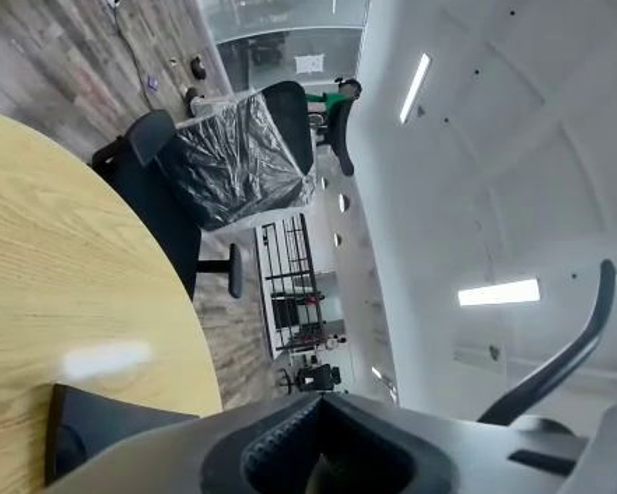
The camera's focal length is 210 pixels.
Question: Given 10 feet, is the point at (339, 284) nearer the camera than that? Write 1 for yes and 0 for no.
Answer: 0

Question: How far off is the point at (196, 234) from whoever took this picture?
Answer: 3.0 feet

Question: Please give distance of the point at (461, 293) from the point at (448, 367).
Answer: 6.3 feet

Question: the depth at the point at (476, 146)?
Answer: 8.9 feet

